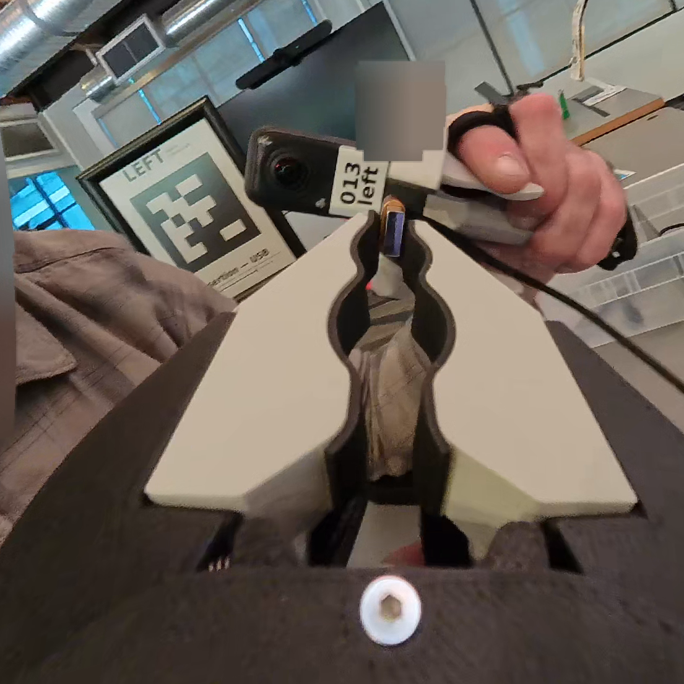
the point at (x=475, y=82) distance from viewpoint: 4.46 meters
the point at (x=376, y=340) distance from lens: 2.86 meters
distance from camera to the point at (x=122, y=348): 0.41 meters
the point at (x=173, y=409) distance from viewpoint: 0.08 meters
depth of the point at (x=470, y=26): 4.31 meters
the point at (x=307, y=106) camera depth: 3.67 meters
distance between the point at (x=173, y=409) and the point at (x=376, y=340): 2.79 meters
